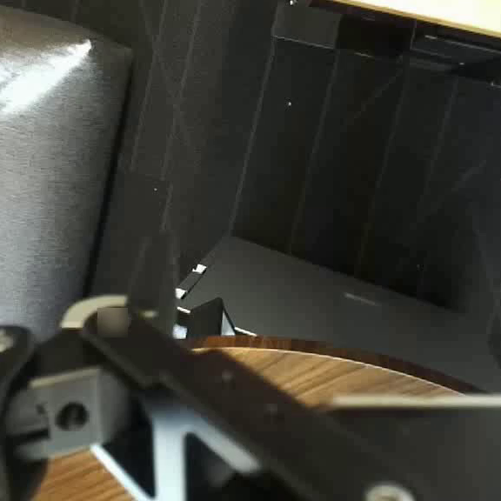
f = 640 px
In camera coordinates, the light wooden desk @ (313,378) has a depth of 0.426 m.
